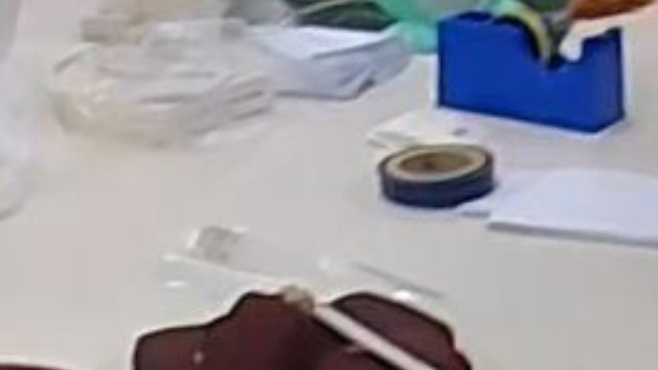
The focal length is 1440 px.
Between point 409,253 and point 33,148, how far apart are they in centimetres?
42.4

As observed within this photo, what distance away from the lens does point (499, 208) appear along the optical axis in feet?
4.50

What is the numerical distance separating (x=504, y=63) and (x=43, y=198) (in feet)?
1.77

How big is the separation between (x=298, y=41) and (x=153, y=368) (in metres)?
0.78

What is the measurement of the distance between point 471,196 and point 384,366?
477 mm

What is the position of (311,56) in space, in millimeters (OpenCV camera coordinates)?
(-21, -155, 1735)

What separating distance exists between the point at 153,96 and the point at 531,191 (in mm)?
496

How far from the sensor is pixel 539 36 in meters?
1.63

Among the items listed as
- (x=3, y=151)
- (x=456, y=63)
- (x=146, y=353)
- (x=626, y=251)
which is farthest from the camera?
(x=456, y=63)

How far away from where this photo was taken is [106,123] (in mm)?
1659

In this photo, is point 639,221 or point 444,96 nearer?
point 639,221

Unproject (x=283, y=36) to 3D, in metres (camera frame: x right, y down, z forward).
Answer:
(-0.056, -0.185, 1.787)

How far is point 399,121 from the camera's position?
5.279 ft

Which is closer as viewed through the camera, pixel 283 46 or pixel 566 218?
pixel 566 218

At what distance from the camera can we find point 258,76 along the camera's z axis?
171.8 cm

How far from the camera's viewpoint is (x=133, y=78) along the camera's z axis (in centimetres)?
166.6

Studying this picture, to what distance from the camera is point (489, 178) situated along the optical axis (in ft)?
4.65

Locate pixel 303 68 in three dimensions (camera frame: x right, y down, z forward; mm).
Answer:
(-30, -140, 1736)

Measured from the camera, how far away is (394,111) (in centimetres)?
165.7

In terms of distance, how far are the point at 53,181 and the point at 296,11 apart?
92.0cm

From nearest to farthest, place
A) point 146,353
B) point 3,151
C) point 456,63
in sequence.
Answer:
point 146,353
point 3,151
point 456,63

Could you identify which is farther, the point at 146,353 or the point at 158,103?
the point at 158,103

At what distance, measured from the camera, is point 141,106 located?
1.66 metres
